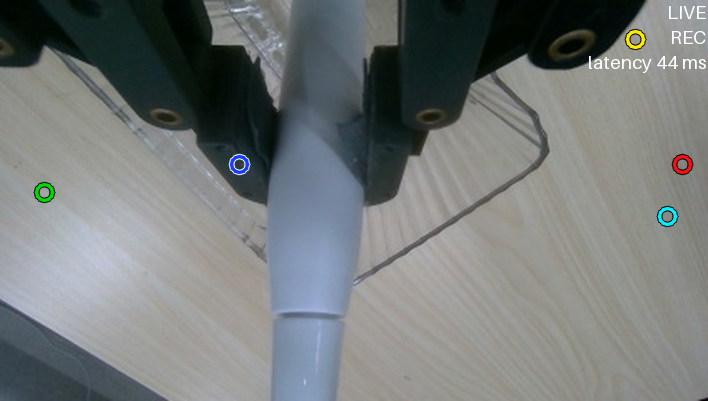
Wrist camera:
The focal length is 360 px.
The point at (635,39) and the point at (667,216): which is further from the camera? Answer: the point at (667,216)
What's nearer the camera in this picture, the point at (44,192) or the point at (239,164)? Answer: the point at (239,164)
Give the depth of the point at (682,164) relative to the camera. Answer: 0.221 m
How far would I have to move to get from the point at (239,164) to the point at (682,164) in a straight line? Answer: 0.267 m
